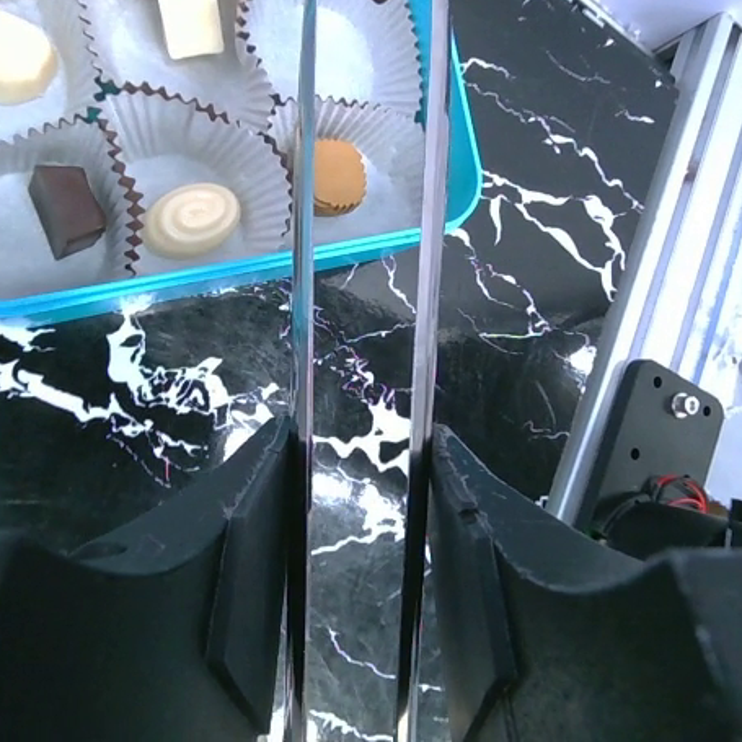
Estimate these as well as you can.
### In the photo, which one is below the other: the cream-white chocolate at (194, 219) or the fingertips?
the fingertips

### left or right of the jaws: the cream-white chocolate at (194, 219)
left

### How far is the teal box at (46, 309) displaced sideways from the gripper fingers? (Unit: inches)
3.6 in to the left

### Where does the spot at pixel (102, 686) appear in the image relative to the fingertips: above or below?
below

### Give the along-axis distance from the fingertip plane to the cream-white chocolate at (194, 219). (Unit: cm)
roughly 10.9 cm

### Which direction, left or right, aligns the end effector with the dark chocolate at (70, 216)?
left

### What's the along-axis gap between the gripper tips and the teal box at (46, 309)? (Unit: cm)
roughly 4.7 cm

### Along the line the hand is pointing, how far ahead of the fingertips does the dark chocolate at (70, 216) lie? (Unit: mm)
roughly 90 mm

